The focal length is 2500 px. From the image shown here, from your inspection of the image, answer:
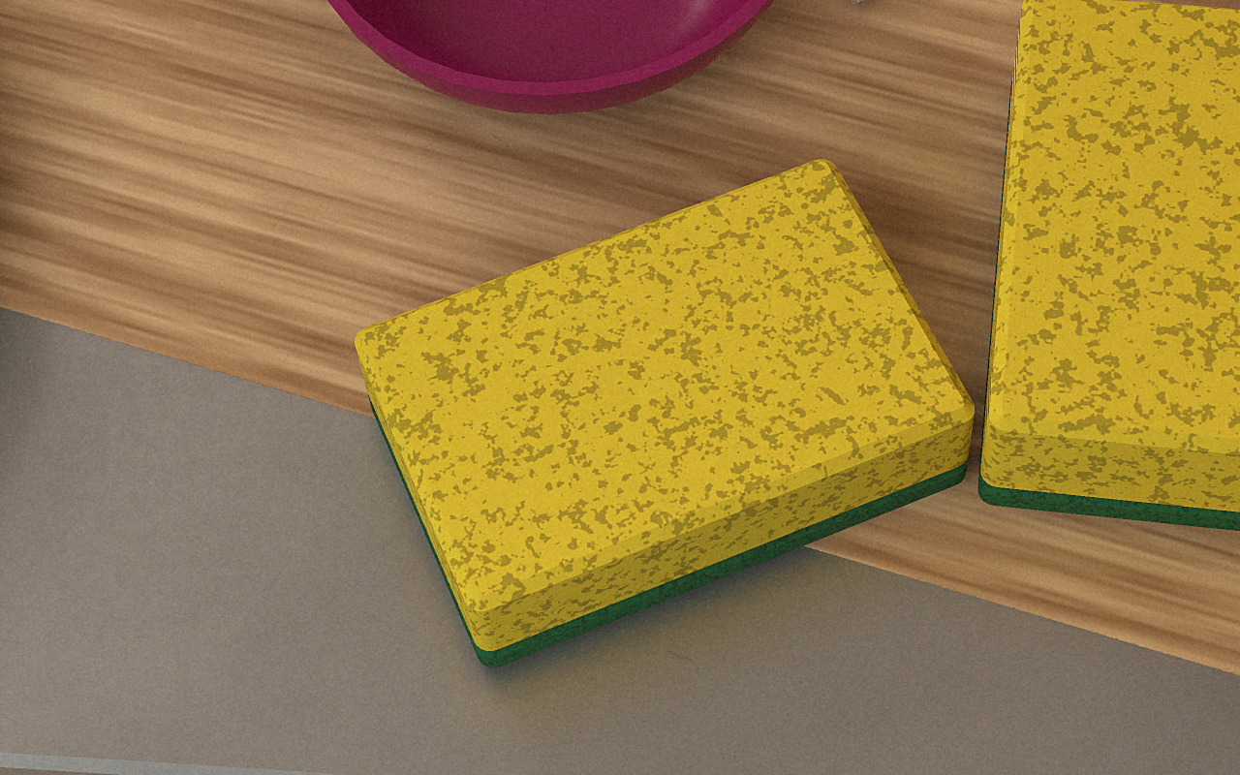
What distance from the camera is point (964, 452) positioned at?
44.9 centimetres

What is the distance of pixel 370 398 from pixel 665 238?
0.062 meters

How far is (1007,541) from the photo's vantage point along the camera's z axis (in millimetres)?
453

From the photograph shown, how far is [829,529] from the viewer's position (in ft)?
1.483

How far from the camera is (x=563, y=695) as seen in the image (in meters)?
0.442

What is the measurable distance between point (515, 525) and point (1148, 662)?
11.4cm

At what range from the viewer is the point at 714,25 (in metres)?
0.504

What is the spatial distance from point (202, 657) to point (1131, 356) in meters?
0.174

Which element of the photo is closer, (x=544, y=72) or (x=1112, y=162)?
(x=1112, y=162)

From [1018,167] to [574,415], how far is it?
95mm

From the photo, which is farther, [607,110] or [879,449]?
[607,110]

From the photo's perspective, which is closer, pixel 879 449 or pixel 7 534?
pixel 879 449

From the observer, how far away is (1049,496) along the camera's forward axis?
0.451 meters

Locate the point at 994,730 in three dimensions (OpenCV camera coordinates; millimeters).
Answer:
(65, 60, 435)

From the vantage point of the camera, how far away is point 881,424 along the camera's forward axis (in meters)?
0.437

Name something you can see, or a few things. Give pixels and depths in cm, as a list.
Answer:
- sponge (664,409): 44.1 cm

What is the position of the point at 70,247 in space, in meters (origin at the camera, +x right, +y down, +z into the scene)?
(-0.109, -0.028, 0.497)

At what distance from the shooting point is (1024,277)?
1.465 feet
